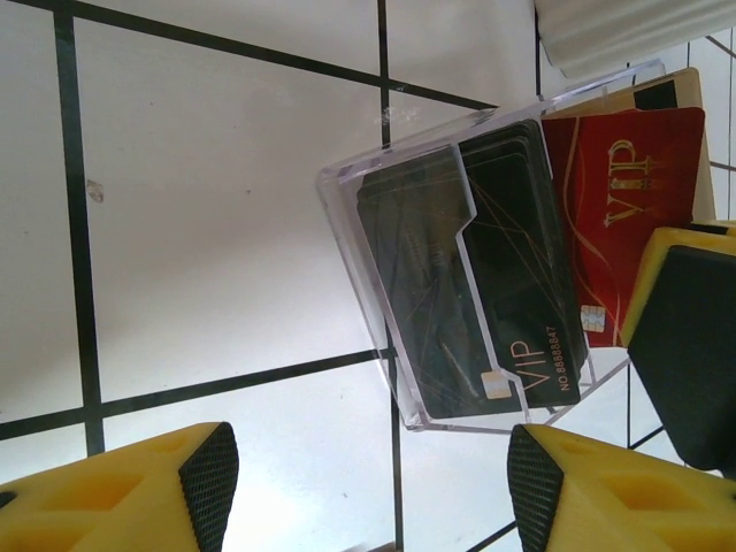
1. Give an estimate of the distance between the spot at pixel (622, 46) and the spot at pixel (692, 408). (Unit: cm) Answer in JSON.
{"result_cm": 17.4}
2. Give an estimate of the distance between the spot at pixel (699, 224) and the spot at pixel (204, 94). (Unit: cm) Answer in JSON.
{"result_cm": 15.6}
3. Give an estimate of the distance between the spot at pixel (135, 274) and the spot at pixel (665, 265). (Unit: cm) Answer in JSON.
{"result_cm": 14.0}
